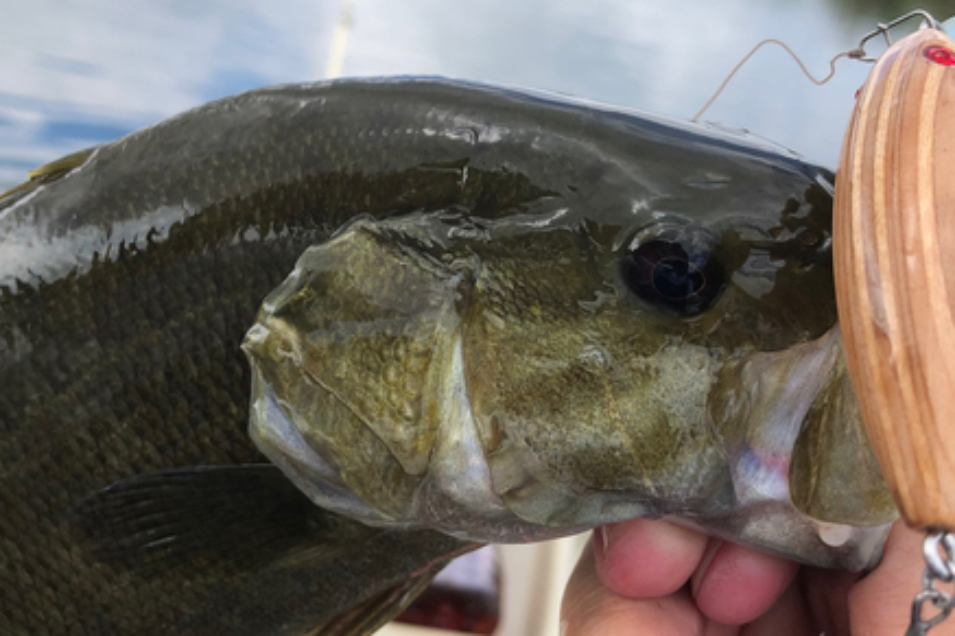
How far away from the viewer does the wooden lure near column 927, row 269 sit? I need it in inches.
It's roughly 5.9 in from the lens.

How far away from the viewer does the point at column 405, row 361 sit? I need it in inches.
It's roughly 7.6 in from the lens.

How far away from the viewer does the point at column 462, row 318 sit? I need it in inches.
It's roughly 7.6 in from the lens.

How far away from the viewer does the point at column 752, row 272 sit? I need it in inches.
It's roughly 7.3 in from the lens.

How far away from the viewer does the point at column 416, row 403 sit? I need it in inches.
It's roughly 7.5 in from the lens.

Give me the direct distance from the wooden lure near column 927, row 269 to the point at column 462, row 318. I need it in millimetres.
approx 79 mm

